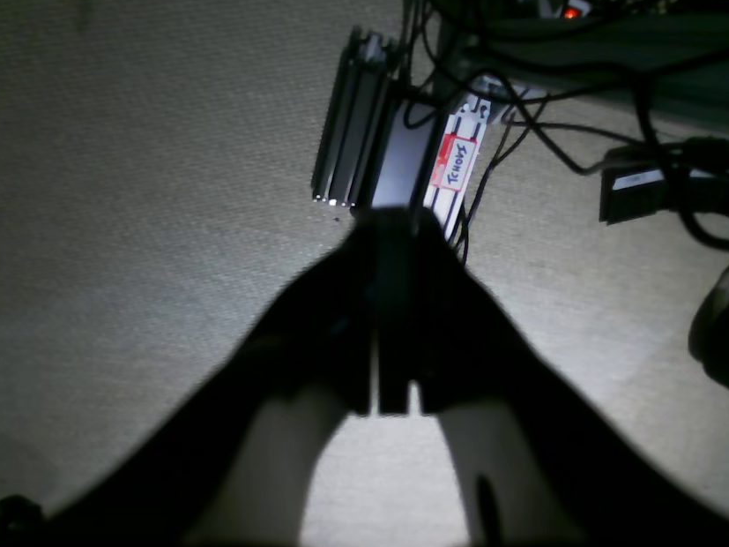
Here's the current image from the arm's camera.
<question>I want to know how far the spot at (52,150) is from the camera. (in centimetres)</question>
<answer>Estimated at 68.5 cm.</answer>
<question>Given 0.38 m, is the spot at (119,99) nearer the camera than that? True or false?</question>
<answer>False</answer>
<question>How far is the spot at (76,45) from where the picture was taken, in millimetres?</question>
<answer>638 mm from the camera.</answer>
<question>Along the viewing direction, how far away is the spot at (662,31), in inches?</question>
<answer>It's 10.9 in away.</answer>
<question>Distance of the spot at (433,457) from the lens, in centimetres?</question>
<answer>It's about 99.7 cm away.</answer>
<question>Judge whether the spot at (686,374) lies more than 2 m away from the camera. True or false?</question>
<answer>False</answer>
